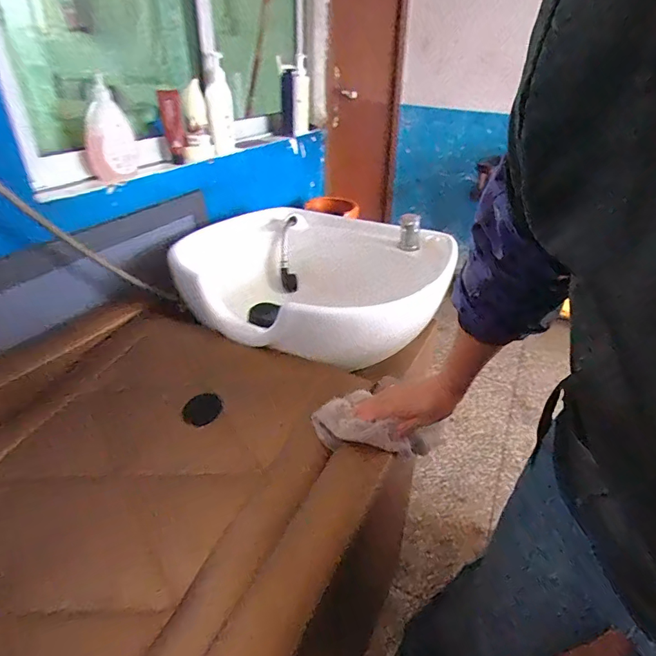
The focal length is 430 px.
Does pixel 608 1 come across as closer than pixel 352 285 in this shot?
Yes

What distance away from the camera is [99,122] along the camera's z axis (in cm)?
84.5

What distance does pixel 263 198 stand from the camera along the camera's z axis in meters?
1.397

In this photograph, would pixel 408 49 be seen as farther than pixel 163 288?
Yes

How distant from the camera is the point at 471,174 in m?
2.168

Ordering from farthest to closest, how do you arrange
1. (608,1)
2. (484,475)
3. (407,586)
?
(484,475), (407,586), (608,1)

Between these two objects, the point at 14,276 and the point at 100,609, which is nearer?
the point at 100,609

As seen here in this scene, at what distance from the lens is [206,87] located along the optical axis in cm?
108.5

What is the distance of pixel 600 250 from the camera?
0.636ft

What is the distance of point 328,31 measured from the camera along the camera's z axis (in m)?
1.489

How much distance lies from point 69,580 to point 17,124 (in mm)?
807

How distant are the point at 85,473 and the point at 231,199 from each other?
2.684 ft

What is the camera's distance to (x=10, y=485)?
63.4 cm

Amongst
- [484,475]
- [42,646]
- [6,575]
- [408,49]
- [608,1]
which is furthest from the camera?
[408,49]

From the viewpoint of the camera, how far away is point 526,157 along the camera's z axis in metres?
0.206

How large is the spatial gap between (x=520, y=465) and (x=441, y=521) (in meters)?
0.366

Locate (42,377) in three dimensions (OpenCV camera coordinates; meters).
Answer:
(-0.479, 0.083, 0.742)

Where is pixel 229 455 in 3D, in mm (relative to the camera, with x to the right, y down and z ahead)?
(-144, 186, 640)

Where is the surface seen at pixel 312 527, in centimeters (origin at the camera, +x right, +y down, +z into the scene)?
(-1.7, 22.8, 50.0)

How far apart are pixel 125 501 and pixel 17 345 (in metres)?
0.437

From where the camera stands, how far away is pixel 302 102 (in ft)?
4.709

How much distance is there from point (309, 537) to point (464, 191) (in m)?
2.109

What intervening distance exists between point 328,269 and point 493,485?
0.832m
